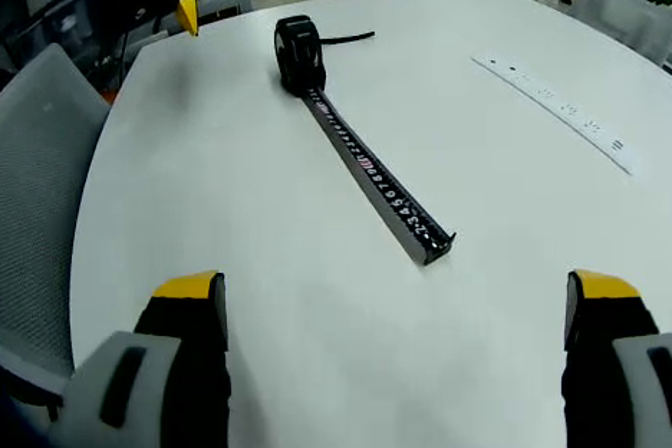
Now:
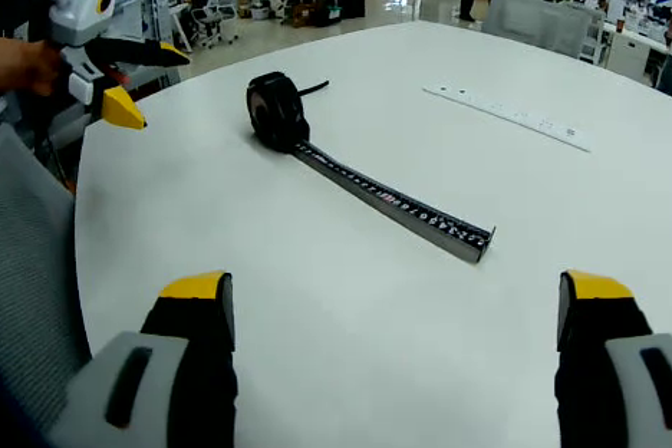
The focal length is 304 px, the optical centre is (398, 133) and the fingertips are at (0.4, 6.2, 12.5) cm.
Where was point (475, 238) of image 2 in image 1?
[432, 238]
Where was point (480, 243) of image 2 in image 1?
[435, 245]
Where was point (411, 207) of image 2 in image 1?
[383, 180]
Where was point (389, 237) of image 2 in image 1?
[354, 211]
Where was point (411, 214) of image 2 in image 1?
[379, 189]
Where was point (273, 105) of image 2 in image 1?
[289, 48]
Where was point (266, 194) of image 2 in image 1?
[264, 136]
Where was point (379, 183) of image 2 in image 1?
[366, 145]
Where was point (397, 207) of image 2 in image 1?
[369, 177]
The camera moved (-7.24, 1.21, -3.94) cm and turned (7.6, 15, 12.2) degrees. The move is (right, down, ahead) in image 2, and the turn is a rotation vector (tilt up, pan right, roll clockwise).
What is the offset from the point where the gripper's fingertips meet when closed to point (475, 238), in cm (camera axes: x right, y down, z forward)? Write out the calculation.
In image 1: (432, 238)
Lens distortion: small
Without the rotation = (432, 238) rotated by (-7.6, -15, -12.2) degrees = (379, 283)
Shift in x = 379 - 475 = -96 px
Pixels from centre = 379 - 398 = -19 px
Depth = (focal length * move right - pixels from centre * move ahead) / shift = (304 * (-7.24) - (-19) * (-3.94)) / (-96) = (-2200.96 - 74.86) / (-96) = -2275.82 / (-96) = 23.7 cm
Right of the camera: about 6.4 cm
Down from the camera: about 8.7 cm
From the fingertips = (right, down, depth) - fingertips = (6.4, 8.7, 23.7) - (0.4, 6.2, 12.5) = (6.0, 2.5, 11.2) cm
Between the fingers? no
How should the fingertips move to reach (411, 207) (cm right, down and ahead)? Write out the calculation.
In image 1: (383, 180)
Lens distortion: small
Without the rotation = (383, 180) rotated by (-7.6, -15, -12.2) degrees = (315, 237)
Shift in x = 315 - 411 = -96 px
Pixels from centre = 315 - 398 = -83 px
Depth = (focal length * move right - pixels from centre * move ahead) / shift = (304 * (-7.24) - (-83) * (-3.94)) / (-96) = (-2200.96 - 327.02) / (-96) = -2527.98 / (-96) = 26.3 cm
Right of the camera = (x - centre x) * depth / focal length = (411 - 398) * 26.3 / 304 = 1.1 cm
Down from the camera = (y - centre y) * depth / focal length = (207 - 133) * 26.3 / 304 = 6.4 cm
From the fingertips = (right, down, depth) - fingertips = (1.1, 6.4, 26.3) - (0.4, 6.2, 12.5) = (0.7, 0.2, 13.8) cm
Between the fingers? no
